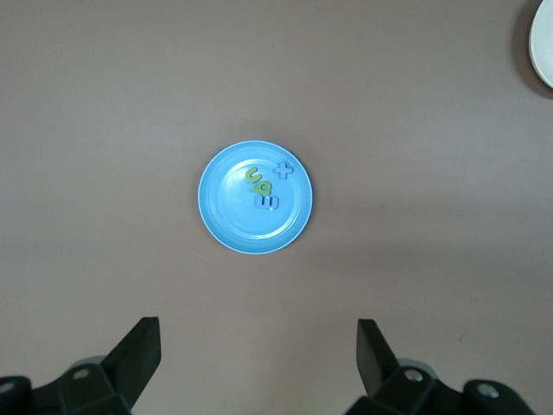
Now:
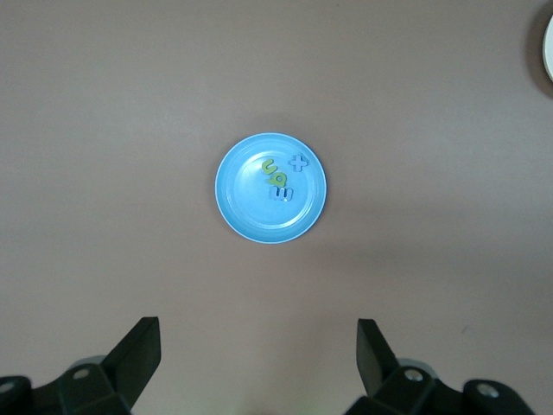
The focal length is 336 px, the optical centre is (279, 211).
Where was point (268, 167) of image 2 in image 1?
[252, 175]
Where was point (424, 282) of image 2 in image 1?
[418, 288]
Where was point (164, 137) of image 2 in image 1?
[145, 148]
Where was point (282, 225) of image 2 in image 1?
[268, 234]
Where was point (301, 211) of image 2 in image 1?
[287, 220]
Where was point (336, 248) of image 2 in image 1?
[326, 256]
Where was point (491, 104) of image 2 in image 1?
[479, 103]
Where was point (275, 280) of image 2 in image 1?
[264, 291]
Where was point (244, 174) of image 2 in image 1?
[228, 183]
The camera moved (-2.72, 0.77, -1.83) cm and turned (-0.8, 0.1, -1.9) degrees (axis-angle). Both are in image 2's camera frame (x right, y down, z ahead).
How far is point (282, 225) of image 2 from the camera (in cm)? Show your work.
In image 1: (268, 234)
Lens distortion: small
Corrected for the turn = (268, 234) rotated by (0.8, -0.1, 1.9) degrees = (267, 229)
Parallax in x = 267 - 282 = -15 px
Pixels from centre = 267 - 279 = -12 px
Depth = (focal length * move right - pixels from centre * move ahead) / parallax = (336 * (-2.72) - (-12) * (-1.83)) / (-15) = (-913.92 - 21.96) / (-15) = -935.88 / (-15) = 62.4 cm
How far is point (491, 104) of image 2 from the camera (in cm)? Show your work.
In image 1: (479, 103)
Lens distortion: small
Corrected for the turn = (479, 103) rotated by (0.8, -0.1, 1.9) degrees = (483, 105)
Parallax in x = 483 - 491 = -8 px, too small to triangulate
Depth by eye: about 59.8 cm
